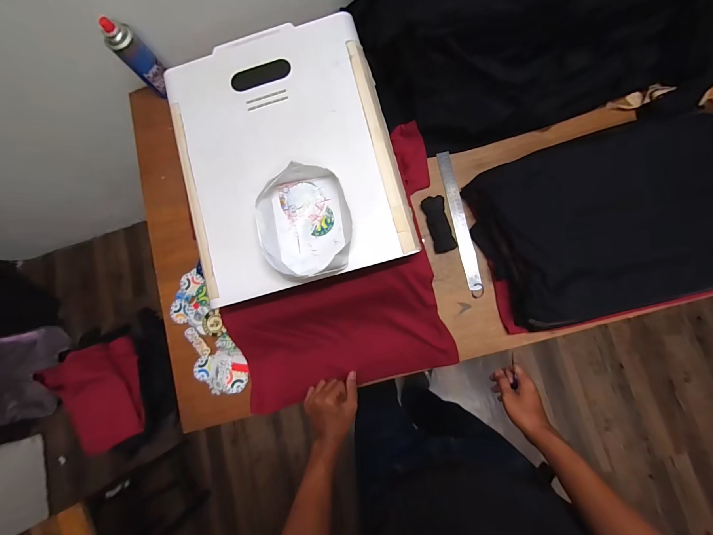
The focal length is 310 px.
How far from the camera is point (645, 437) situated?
1.31 meters

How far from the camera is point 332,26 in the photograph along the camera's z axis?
0.62 m

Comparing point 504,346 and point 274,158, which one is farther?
point 504,346

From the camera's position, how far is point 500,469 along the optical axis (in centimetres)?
49.9

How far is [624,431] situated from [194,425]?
165.2 cm

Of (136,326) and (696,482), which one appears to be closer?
(136,326)

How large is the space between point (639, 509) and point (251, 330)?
1739 millimetres

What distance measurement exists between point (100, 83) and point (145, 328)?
4.427 ft

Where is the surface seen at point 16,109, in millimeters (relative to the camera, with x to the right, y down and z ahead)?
(-1387, -645, 1280)

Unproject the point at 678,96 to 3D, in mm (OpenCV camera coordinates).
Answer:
(699, -371, 681)

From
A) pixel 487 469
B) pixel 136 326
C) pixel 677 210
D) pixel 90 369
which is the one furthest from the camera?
pixel 136 326

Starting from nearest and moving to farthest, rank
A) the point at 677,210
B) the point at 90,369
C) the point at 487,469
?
1. the point at 487,469
2. the point at 677,210
3. the point at 90,369

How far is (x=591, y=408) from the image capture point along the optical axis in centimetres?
135.1

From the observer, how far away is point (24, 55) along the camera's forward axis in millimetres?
1263

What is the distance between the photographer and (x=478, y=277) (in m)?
0.69

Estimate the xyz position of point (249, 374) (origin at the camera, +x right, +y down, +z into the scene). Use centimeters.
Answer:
(-24.4, 24.2, 71.2)

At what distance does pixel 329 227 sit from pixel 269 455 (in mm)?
1363

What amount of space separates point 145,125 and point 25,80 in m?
1.02

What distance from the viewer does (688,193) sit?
0.55m

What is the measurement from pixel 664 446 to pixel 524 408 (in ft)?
4.38

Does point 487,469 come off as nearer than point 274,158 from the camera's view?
Yes

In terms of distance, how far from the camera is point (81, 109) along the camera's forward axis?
1484 millimetres
